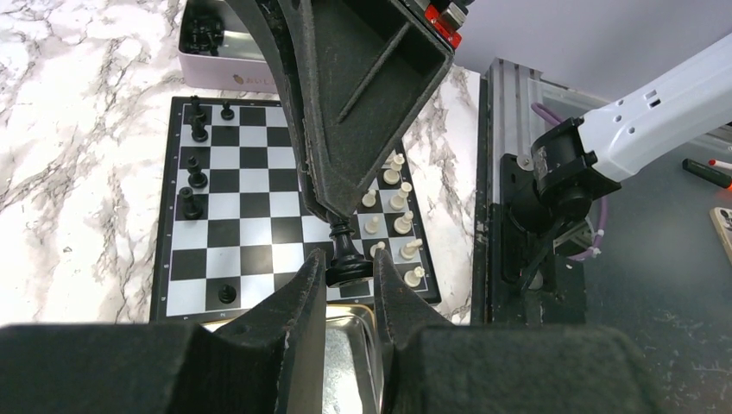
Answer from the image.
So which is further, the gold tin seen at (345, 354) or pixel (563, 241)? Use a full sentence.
Of the gold tin seen at (345, 354) and pixel (563, 241), the more remote from the camera is pixel (563, 241).
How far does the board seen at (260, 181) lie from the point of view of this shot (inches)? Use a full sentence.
The z-distance from the camera to the board seen at (260, 181) is 16.6 inches.
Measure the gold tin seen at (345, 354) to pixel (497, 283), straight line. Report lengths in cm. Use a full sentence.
A string stretched from the gold tin seen at (345, 354) to pixel (497, 283) would measure 43.6 centimeters.
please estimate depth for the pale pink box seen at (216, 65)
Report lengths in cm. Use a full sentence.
The z-distance from the camera to the pale pink box seen at (216, 65) is 45.8 centimeters.
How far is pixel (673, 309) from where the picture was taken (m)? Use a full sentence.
Looking through the camera, pixel (673, 309) is about 0.486 meters away.
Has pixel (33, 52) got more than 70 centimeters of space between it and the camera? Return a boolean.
False
